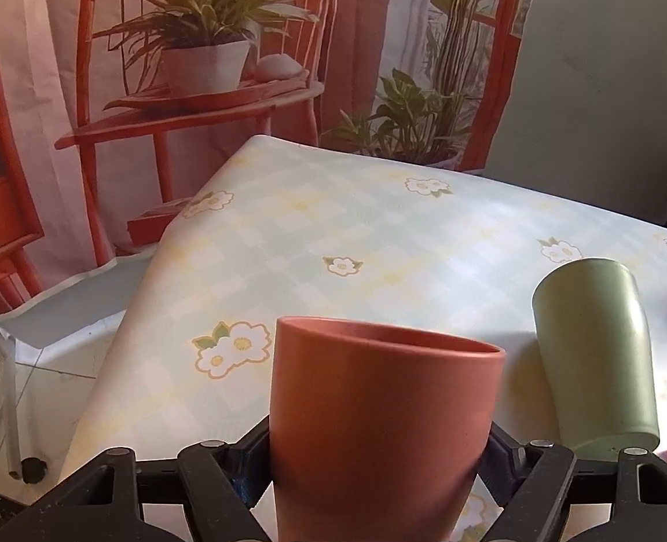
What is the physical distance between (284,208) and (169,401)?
0.604 feet

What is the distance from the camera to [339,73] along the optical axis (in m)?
0.71

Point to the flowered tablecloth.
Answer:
(384, 231)

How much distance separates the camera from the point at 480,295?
279 mm

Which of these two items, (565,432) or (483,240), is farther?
(483,240)

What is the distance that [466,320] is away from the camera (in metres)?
0.26

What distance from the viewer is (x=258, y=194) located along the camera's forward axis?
0.36 metres

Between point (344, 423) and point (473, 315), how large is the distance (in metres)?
0.19

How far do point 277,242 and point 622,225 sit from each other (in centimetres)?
35.4

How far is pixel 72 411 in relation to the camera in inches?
26.95

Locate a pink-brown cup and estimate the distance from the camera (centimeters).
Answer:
(379, 421), 9.0 centimeters

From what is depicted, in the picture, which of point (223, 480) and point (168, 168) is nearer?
point (223, 480)

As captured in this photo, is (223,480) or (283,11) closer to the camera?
(223,480)

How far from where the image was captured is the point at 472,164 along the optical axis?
1.03 meters

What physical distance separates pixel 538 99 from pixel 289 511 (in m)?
1.36

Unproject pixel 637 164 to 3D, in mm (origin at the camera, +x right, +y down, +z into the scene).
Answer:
(1030, -407, 1196)

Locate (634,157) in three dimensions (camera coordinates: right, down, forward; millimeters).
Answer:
(1013, -428, 1187)

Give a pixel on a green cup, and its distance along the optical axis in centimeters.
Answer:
(594, 352), 18.2 centimeters

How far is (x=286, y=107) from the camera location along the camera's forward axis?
0.71m

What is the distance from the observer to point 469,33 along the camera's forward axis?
29.96 inches
